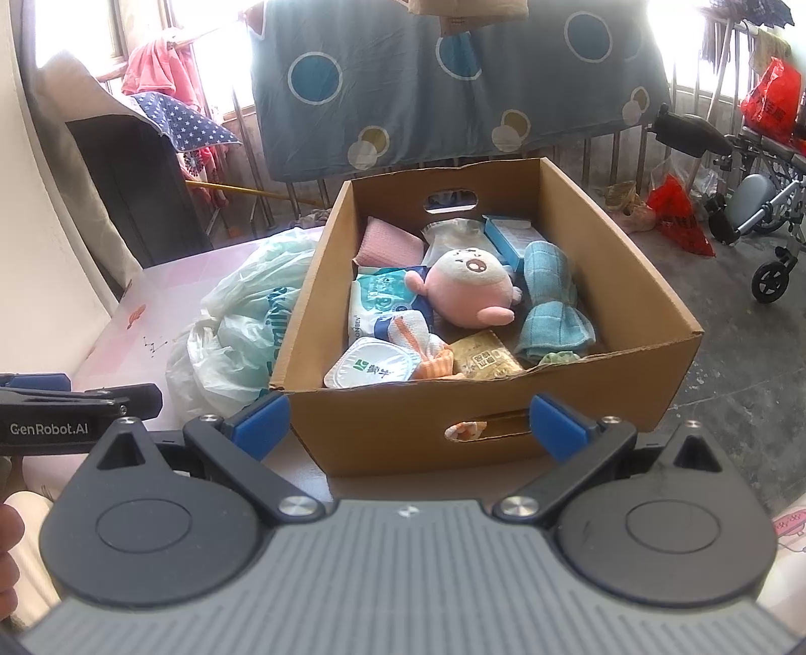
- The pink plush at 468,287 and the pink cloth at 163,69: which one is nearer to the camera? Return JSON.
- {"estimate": "pink plush"}
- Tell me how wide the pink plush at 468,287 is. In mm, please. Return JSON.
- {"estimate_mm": 99}
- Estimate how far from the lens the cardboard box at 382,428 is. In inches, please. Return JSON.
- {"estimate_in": 9.8}
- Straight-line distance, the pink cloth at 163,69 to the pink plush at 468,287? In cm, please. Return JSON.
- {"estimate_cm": 168.3}
